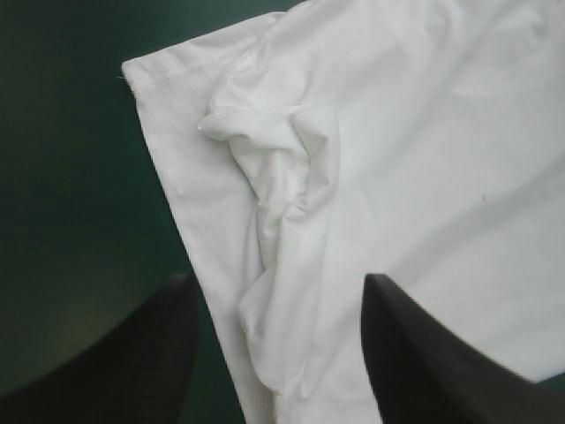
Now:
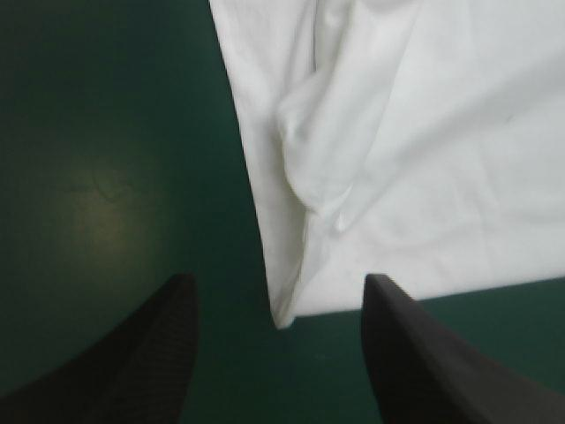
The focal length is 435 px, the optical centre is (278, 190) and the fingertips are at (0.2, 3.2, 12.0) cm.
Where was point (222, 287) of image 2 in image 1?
out of view
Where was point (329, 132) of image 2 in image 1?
[279, 326]
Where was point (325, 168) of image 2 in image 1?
[281, 355]
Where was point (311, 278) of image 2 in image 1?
out of view
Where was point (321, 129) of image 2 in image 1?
[273, 326]
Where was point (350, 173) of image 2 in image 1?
[302, 353]
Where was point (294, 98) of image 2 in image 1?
[250, 296]
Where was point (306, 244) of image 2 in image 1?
[276, 421]
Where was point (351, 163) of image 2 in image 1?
[301, 345]
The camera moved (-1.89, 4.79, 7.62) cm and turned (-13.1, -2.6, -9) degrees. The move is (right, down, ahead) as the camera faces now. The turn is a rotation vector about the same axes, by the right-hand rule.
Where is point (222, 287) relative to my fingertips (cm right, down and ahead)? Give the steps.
Match in image 1: out of view, so can't triangulate
Estimated depth ≈ 25.7 cm
Right of the camera = (x − centre x) × depth / focal length = (222 − 278) × 25.7 / 435 = -3.3 cm
Down from the camera = (y − centre y) × depth / focal length = (287 − 190) × 25.7 / 435 = 5.7 cm
From the fingertips = (right, down, depth) − fingertips = (-3.3, 5.7, 25.7) − (0.2, 3.2, 12.0) = (-3.5, 2.5, 13.7) cm
Between the fingers? no
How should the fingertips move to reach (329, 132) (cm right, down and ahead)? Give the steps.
Match in image 1: (279, 326)
Lens distortion: small
With the camera's turn undone = (279, 326) rotated by (13.1, 2.6, 9) degrees = (286, 223)
Shift in y = 223 − 132 = 91 px
Pixels from centre = 223 − 190 = 33 px
Depth = (focal length × move down − pixels from centre × move ahead) / shift = (435 × 4.79 − 33 × 7.62) / 91 = (2083.65 − 251.46) / 91 = 1832.19 / 91 = 20.1 cm
Right of the camera = (x − centre x) × depth / focal length = (329 − 278) × 20.1 / 435 = 2.4 cm
Down from the camera = (y − centre y) × depth / focal length = (132 − 190) × 20.1 / 435 = -2.7 cm
From the fingertips = (right, down, depth) − fingertips = (2.4, -2.7, 20.1) − (0.2, 3.2, 12.0) = (2.2, -5.9, 8.1) cm
Between the fingers? no
